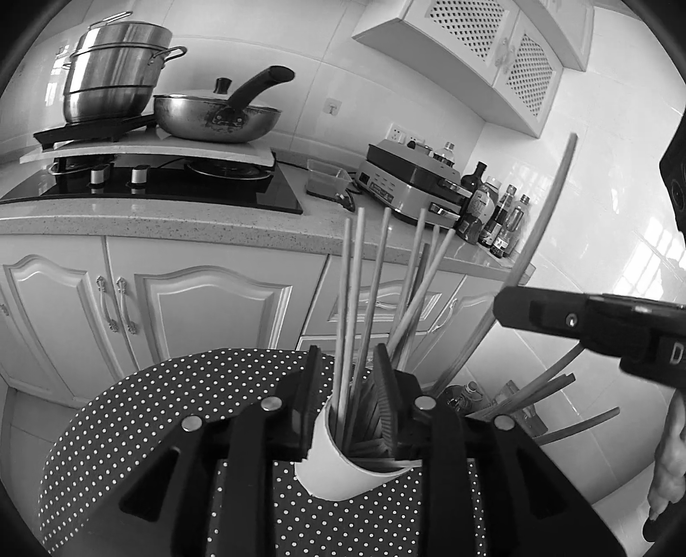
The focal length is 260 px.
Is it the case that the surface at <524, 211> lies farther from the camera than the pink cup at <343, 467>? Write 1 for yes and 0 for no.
1
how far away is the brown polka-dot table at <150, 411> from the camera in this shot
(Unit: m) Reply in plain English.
Estimated at 0.181 metres.
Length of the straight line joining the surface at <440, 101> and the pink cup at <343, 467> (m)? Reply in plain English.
Looks like 1.167 metres.
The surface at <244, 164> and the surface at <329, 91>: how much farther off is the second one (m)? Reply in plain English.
The surface at <329, 91> is 0.189 metres farther back.
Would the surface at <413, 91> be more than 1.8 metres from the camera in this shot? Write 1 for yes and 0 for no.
0
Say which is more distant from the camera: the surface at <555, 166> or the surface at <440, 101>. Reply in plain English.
The farther one is the surface at <440, 101>.
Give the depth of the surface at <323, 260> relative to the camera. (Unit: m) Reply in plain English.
I'd say 0.455 metres.
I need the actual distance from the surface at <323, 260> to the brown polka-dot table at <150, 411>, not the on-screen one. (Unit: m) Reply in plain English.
Roughly 0.354 metres in a straight line.
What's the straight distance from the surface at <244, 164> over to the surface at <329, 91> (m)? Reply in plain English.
Around 0.457 metres.
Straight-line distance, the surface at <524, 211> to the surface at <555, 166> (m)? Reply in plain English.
I'd say 0.243 metres.
